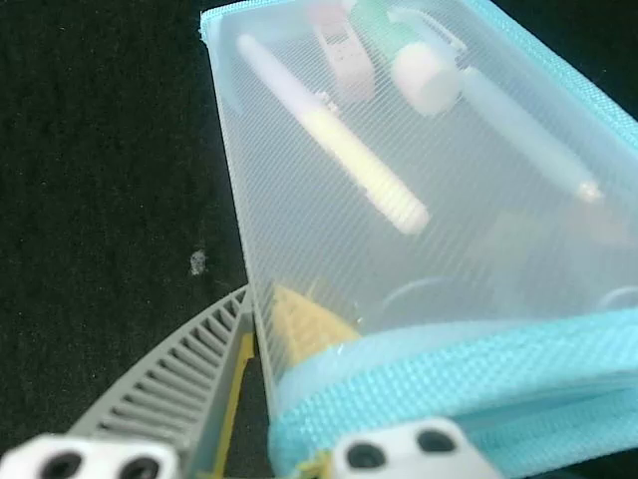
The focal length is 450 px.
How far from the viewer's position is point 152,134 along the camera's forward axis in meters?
0.223

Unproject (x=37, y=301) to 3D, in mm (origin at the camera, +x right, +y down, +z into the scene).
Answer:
(-133, 33, 223)

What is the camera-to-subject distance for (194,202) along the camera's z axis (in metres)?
0.221

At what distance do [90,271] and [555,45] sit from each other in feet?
0.839

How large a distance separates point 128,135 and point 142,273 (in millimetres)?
68

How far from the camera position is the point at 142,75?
0.737 feet

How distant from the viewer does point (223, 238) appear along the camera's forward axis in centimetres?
22.1

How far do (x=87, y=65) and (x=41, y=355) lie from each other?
144mm

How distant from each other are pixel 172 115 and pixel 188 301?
9.2 cm

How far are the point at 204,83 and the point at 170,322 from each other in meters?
0.118

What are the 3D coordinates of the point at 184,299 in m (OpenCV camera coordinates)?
(-0.060, 0.032, 0.220)

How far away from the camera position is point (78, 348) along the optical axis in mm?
221

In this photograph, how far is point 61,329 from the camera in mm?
222

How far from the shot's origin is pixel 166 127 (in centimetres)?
22.3

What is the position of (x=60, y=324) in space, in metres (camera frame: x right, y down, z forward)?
(-0.121, 0.044, 0.222)

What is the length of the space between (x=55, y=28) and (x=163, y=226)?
0.114 m

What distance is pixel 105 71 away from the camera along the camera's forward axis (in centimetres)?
22.5

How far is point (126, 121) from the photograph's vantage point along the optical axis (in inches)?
8.82
